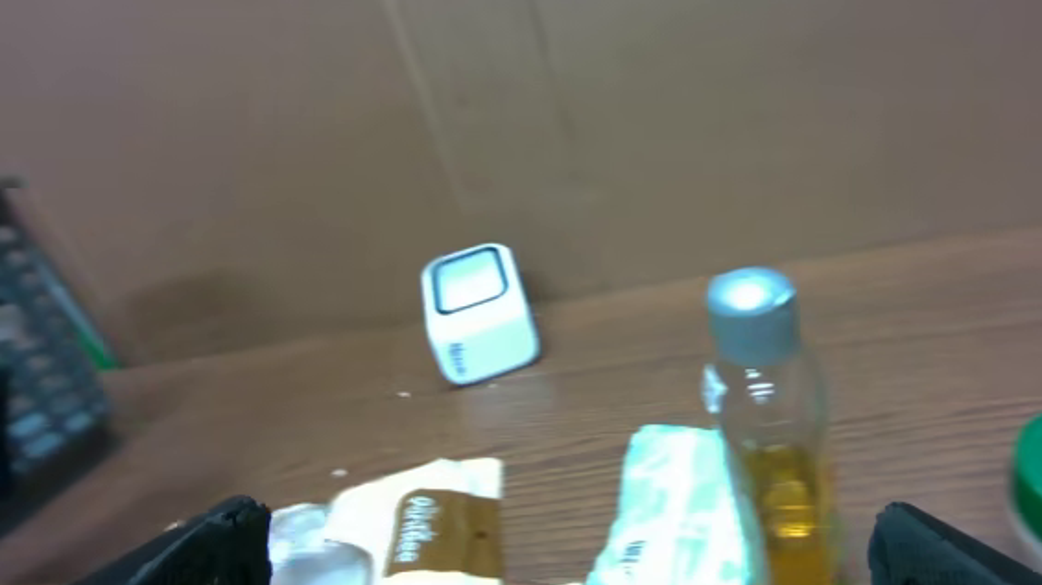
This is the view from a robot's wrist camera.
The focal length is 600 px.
Quick one: tapping the scanner to move it nearer the bottle at (766, 462). right or left side, as seen in the image?
left
A tight bounding box around the bottle at (766, 462) must grow to also include the scanner. Which side edge has to be pushed outward, the left or right one?
left
With view-space z negative in front of the camera, would the scanner or the bottle at (766, 462) have a z of greater magnitude? Answer the scanner or the bottle at (766, 462).
the scanner
